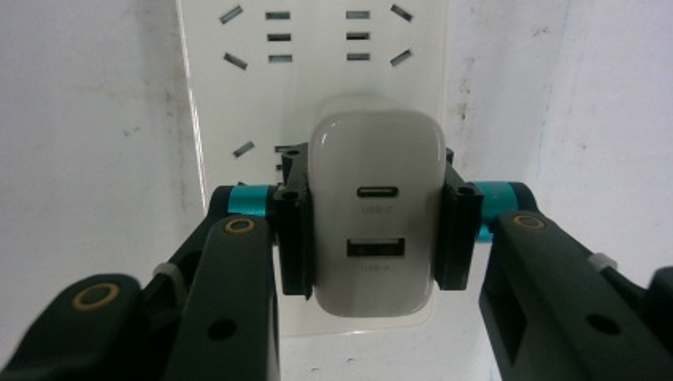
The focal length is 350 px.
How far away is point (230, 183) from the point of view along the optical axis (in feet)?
0.385

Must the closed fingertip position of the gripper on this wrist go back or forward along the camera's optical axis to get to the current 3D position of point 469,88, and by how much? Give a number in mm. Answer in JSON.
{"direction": "forward", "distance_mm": 33}

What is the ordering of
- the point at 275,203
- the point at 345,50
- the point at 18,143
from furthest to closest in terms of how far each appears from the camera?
the point at 18,143, the point at 345,50, the point at 275,203

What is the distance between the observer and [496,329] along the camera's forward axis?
0.075m

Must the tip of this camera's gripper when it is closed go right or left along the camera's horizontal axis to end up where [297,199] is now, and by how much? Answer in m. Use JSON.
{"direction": "left", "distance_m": 0.018}

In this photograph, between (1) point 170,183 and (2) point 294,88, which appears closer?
(2) point 294,88

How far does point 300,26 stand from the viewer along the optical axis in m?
0.107

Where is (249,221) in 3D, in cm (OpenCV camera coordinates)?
(-2.0, 0.7, 7.9)

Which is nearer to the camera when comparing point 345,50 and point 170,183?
point 345,50

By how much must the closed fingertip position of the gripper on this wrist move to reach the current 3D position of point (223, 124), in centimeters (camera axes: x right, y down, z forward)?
(-4.6, -2.8, 0.0)

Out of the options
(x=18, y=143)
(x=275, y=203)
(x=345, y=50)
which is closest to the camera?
(x=275, y=203)

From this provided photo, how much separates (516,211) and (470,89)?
0.083 m

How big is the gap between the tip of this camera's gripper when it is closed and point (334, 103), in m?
0.036

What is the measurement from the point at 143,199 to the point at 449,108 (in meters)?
0.135

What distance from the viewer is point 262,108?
112mm

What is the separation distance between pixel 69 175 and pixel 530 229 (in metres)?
0.166

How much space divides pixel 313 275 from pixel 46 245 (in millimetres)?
127

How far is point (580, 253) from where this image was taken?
0.217 feet

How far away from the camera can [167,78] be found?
13.4 centimetres

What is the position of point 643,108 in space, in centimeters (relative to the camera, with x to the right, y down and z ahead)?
(13.9, -3.7, 15.5)

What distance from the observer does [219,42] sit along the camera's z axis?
10.7cm

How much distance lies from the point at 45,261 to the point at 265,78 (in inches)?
5.05

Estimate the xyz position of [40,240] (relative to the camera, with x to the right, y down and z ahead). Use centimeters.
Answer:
(-12.6, 2.1, 14.6)

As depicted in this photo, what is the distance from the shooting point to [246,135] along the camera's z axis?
11.4 cm

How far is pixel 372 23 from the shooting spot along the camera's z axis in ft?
0.357

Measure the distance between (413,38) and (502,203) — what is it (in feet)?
0.195
